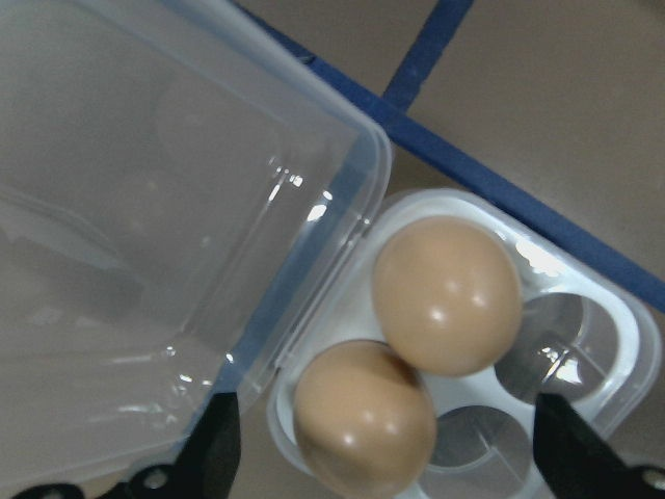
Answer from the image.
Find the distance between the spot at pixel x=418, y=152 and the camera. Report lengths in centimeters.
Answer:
16.9
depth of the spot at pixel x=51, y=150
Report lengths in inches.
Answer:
6.5
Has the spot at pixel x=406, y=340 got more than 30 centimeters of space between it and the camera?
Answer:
no
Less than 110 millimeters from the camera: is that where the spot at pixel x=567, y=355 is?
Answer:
no
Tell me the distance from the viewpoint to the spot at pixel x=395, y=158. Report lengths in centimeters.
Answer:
16.9
